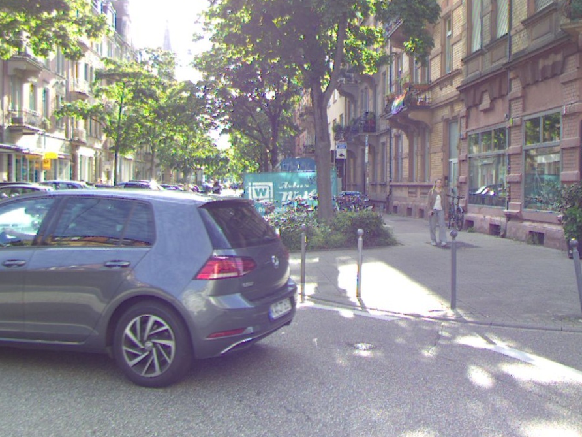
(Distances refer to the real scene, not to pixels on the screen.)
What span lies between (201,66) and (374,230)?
1105 inches

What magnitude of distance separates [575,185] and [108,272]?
1062 cm

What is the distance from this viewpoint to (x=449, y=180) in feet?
73.3

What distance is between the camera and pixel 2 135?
3486 cm

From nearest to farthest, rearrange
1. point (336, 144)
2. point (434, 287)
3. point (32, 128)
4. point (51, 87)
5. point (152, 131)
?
point (434, 287) → point (336, 144) → point (32, 128) → point (51, 87) → point (152, 131)

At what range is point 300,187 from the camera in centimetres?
2369

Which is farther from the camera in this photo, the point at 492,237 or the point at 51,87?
the point at 51,87

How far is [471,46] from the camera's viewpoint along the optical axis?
19.1 meters

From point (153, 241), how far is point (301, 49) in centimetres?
1240

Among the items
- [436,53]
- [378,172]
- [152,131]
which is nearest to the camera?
[436,53]

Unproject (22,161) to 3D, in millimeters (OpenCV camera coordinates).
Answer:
(-15522, -3191, 37931)

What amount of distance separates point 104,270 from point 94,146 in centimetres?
5452

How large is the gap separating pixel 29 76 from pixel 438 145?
89.2 feet

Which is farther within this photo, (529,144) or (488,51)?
(488,51)

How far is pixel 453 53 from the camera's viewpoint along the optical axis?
2127 cm

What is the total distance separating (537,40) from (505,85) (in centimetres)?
227

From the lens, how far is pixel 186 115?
44.0 meters

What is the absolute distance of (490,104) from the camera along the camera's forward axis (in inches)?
713

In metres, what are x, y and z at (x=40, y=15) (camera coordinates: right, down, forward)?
(-6.86, -5.36, 17.72)

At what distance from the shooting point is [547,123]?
16.6 metres

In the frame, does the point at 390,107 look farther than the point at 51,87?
No

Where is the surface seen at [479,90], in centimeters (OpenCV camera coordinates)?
(569, -370, 1896)

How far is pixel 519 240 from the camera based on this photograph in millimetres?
14664
